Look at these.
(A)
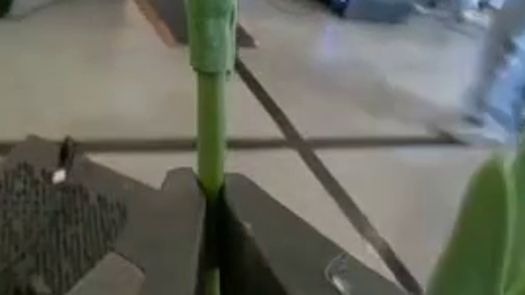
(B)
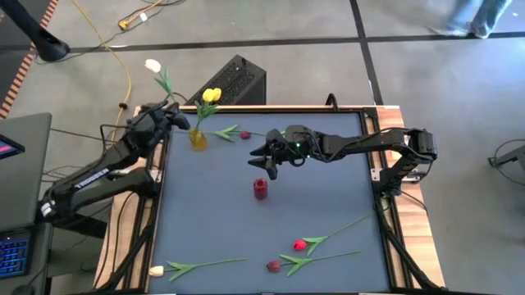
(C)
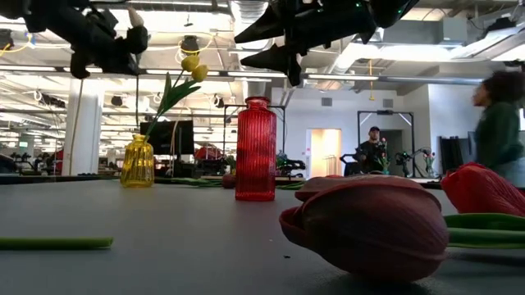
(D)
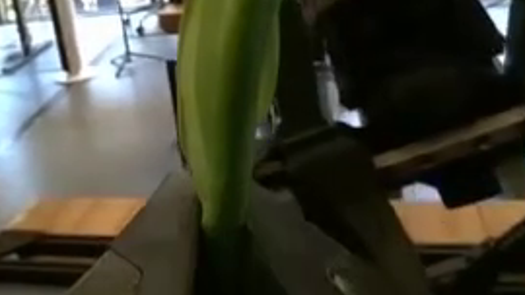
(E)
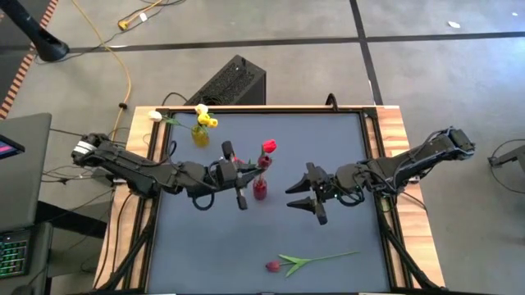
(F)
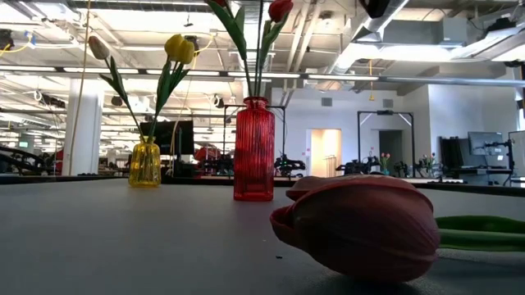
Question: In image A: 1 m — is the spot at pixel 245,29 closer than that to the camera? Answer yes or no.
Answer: no

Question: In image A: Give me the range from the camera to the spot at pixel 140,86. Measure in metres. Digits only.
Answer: 2.26

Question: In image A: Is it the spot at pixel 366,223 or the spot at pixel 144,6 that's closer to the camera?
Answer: spot at pixel 366,223

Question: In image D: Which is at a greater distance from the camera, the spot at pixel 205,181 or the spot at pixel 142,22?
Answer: spot at pixel 142,22

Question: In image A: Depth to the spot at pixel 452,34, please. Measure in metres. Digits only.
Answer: 3.78

